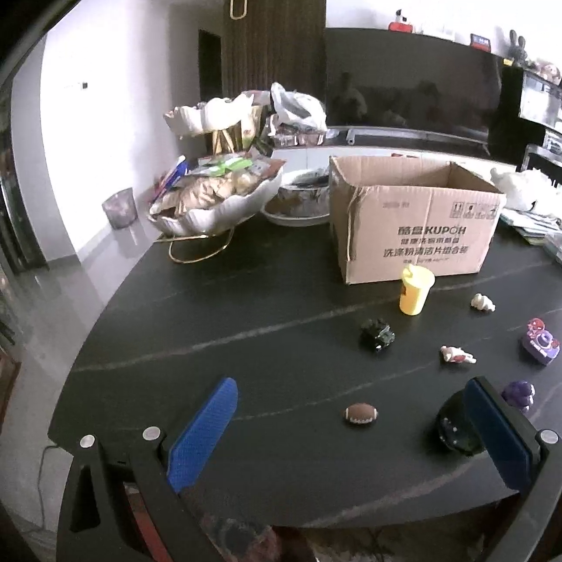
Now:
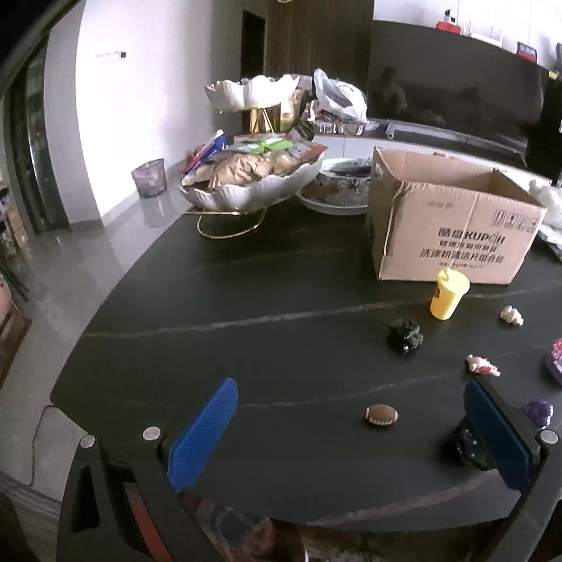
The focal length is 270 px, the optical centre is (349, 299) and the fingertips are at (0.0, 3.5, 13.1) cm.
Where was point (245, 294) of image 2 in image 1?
[221, 313]
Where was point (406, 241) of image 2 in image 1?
[367, 244]
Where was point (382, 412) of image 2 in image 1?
[361, 411]
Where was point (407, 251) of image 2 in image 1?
[370, 253]
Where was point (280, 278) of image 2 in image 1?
[253, 293]
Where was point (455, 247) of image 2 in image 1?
[417, 243]
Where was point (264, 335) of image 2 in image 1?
[242, 351]
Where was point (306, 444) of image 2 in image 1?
[293, 449]
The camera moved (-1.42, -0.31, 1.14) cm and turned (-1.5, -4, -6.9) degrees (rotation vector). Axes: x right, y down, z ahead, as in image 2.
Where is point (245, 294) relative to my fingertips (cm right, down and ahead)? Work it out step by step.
In image 1: (221, 313)
Lens distortion: small
With the camera's turn undone = (221, 313) rotated by (1.5, 4, 6.9) degrees = (243, 292)
Parallax in x = 243 − 245 = -2 px, too small to triangulate
Estimated depth ≈ 34.3 cm
Right of the camera ≈ -13.9 cm
Down from the camera ≈ -0.7 cm
Offset = (right, down, depth) − fingertips = (-13.9, -0.7, 34.3) − (0.0, 3.5, 13.1) = (-13.9, -4.2, 21.2) cm
Between the fingers? no
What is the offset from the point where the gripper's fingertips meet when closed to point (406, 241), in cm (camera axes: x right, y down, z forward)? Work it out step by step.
In image 1: (367, 244)
Lens distortion: small
With the camera's turn undone = (367, 244) rotated by (1.5, 4, 6.9) degrees = (393, 240)
Parallax in x = 393 − 406 = -13 px
Pixels from centre = 393 − 349 = 44 px
Depth = (focal length × move right − pixels from centre × move ahead) ÷ parallax = (270 × (-1.42) − 44 × 1.14) ÷ (-13) = (-383.4 − 50.16) ÷ (-13) = -433.56 ÷ (-13) = 33.4 cm
Right of the camera ≈ 7.2 cm
Down from the camera ≈ -7.4 cm
Offset = (right, down, depth) − fingertips = (7.2, -7.4, 33.4) − (0.0, 3.5, 13.1) = (7.2, -10.9, 20.3) cm
Between the fingers? no
